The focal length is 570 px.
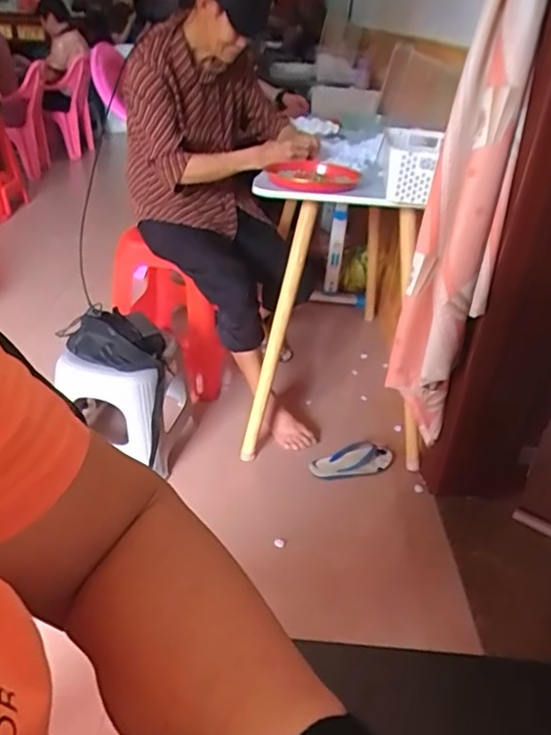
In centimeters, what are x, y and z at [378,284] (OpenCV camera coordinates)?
(44.9, -36.4, 249.6)

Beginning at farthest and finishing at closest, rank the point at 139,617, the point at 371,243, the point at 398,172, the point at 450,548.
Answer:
the point at 371,243 → the point at 450,548 → the point at 398,172 → the point at 139,617

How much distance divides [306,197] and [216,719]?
3.783 ft

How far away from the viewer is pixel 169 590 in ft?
0.870

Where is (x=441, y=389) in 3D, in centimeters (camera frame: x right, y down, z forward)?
(38.5, 5.0, 133.0)

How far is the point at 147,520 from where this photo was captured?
0.995 feet

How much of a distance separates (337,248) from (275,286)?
732 mm

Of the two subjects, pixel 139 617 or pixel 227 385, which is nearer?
pixel 139 617

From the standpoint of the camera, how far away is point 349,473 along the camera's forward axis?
1576 mm

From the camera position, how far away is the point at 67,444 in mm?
266

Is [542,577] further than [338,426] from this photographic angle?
No

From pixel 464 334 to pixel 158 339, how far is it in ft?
2.326

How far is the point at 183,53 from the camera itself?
4.328 ft

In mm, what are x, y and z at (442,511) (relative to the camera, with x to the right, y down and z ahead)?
(437, 377, 1491)

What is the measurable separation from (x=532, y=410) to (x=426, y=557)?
0.458 m

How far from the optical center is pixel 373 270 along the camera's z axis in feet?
8.149

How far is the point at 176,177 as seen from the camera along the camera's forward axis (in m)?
1.402

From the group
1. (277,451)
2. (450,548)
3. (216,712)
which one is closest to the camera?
(216,712)

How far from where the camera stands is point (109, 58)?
1.994 meters

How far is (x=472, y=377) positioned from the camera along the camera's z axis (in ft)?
4.874

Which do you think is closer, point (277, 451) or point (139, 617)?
point (139, 617)

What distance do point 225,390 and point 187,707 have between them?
177.7 cm

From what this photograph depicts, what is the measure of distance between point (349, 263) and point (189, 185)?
1415 millimetres
